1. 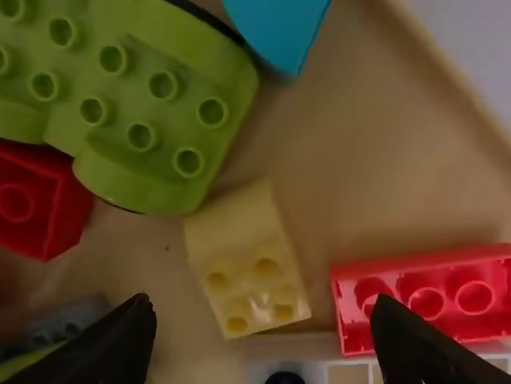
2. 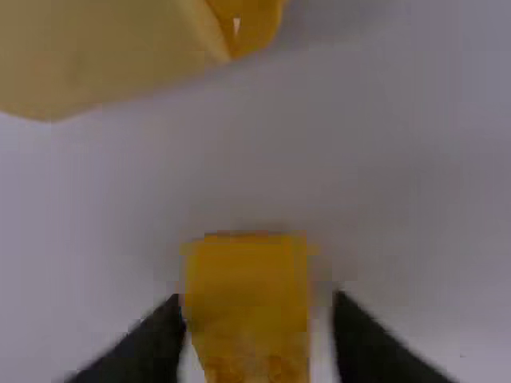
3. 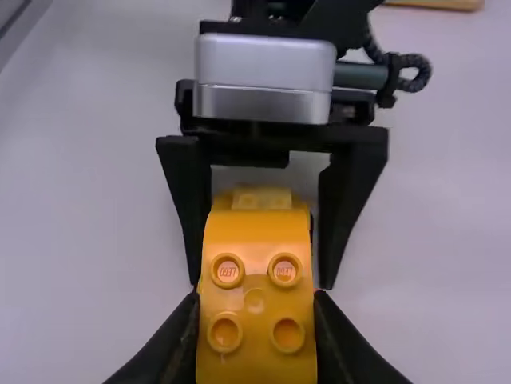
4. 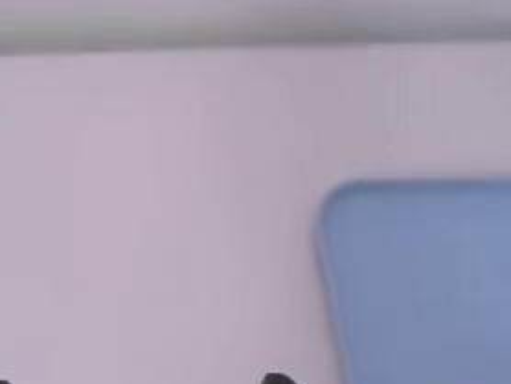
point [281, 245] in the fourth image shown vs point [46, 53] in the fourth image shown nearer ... Point [281, 245] in the fourth image shown.
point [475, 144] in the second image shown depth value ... 70 millimeters.
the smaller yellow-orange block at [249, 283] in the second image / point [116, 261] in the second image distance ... 51 millimeters.
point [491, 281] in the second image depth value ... 90 millimeters.
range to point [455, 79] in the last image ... 549 millimeters.
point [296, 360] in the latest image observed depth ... 395 millimeters.
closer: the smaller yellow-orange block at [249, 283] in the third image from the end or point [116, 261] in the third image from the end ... The smaller yellow-orange block at [249, 283] in the third image from the end.
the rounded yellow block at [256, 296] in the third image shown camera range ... 85 millimeters.
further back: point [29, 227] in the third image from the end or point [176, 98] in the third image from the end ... Point [29, 227] in the third image from the end.
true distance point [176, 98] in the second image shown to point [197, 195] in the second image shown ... 26 millimeters.
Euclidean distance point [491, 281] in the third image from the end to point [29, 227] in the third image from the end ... 140 millimeters.
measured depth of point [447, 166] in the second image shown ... 74 millimeters.
